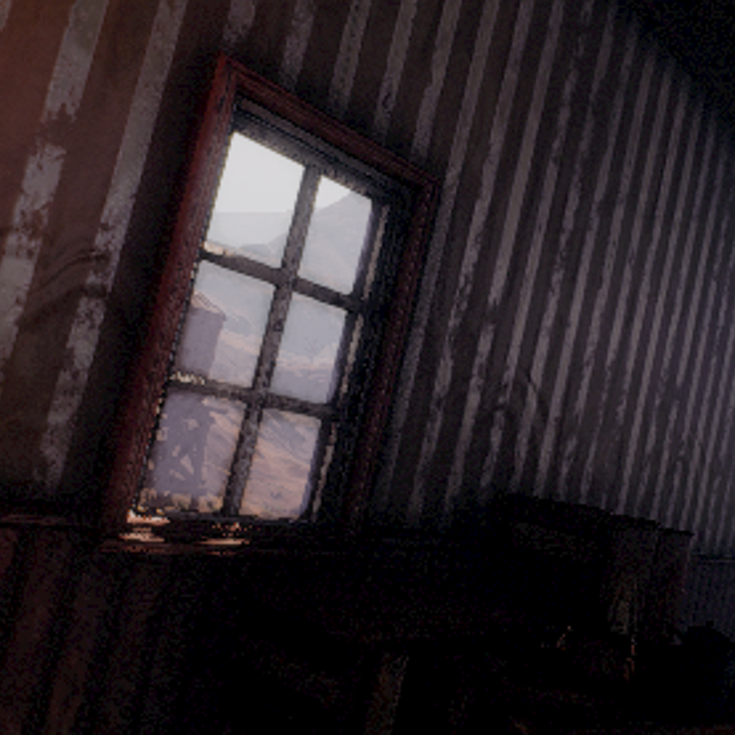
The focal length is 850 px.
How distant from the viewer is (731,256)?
5565 millimetres

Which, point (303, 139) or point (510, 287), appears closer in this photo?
point (303, 139)

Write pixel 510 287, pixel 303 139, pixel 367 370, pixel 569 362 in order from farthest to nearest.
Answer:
pixel 569 362, pixel 510 287, pixel 367 370, pixel 303 139

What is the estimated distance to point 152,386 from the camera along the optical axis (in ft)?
8.86

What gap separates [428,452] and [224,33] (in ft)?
5.96

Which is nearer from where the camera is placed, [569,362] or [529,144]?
[529,144]

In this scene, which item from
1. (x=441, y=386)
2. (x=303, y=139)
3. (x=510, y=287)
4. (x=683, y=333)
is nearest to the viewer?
(x=303, y=139)

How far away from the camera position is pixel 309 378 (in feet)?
257

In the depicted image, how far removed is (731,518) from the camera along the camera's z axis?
19.8 feet

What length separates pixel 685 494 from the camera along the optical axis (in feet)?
17.9

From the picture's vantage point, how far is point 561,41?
4011 mm

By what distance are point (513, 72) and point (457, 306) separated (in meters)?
1.11

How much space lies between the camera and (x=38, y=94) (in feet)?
8.16

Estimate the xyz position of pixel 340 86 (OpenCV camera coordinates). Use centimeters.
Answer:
(-8, -103, 316)

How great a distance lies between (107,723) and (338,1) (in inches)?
99.2

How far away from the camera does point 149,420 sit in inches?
107

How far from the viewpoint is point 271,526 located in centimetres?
311

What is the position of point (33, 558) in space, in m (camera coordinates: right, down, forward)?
(-0.91, 0.53, 2.57)

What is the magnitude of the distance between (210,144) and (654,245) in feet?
9.85

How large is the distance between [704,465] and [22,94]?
4741 mm

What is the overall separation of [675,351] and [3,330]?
394cm

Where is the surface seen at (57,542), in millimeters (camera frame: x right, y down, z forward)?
(-859, 499, 2613)

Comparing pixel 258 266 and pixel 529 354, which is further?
pixel 529 354
